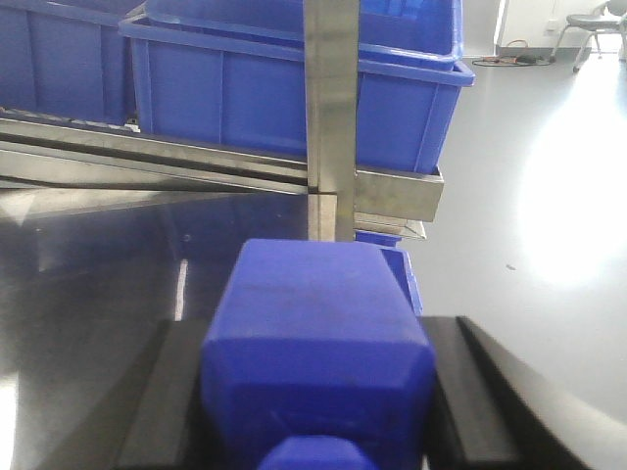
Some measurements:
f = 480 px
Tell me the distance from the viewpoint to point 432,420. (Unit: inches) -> 3.4 inches
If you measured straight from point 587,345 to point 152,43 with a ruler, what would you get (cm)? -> 137.5 centimetres
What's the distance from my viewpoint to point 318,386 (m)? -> 0.076 metres
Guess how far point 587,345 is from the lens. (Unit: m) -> 1.388 metres
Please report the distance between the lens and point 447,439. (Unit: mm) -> 77 millimetres
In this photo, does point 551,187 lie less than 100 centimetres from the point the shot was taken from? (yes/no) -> no
